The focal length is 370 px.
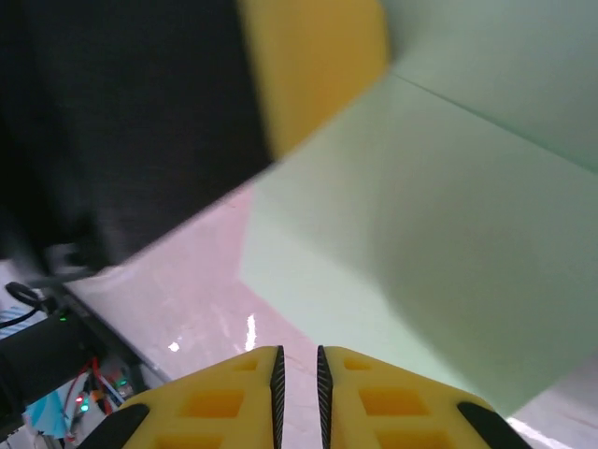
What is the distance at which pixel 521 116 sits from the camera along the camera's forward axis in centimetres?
7.2

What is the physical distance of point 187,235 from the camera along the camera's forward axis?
17.3cm

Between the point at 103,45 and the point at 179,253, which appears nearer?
the point at 103,45

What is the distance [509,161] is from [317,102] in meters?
0.043

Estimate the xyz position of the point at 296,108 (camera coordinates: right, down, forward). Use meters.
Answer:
(0.000, -0.020, 0.061)

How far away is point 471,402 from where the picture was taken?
0.062 metres

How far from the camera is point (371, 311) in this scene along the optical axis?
0.377ft

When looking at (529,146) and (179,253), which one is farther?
(179,253)

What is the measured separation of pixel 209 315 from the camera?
7.33 inches

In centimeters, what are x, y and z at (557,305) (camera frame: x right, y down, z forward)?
(5.7, 1.7, 8.0)

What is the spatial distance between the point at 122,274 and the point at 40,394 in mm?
157

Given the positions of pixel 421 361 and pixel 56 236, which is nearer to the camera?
pixel 56 236

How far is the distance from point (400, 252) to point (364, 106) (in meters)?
0.040

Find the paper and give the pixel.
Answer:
(448, 234)

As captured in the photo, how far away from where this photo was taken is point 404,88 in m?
0.084

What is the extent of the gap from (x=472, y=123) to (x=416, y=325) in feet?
0.189

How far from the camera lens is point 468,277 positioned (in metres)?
0.090

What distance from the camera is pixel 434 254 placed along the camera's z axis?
0.310 ft
